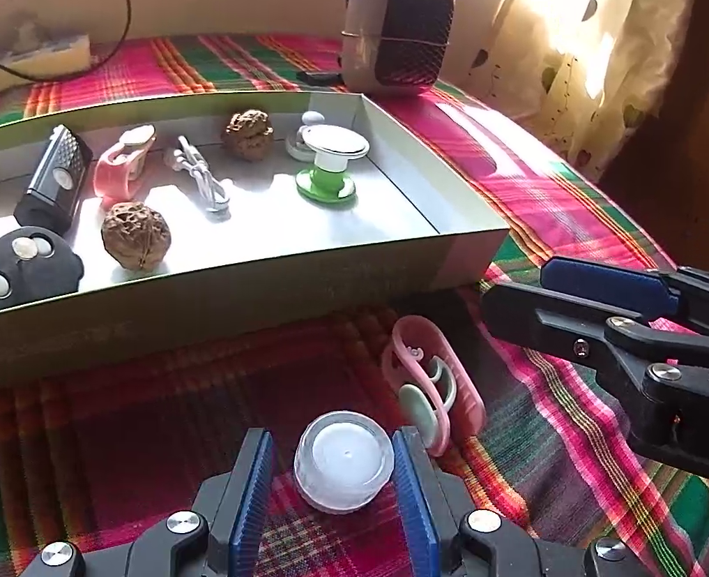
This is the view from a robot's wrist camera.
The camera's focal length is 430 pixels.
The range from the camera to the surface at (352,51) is 13.6 in.
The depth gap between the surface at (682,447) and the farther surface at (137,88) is 9.1 in.
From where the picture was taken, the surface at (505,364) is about 6.9 in away.
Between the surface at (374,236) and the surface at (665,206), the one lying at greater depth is the surface at (665,206).
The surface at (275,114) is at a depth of 9.7 in.
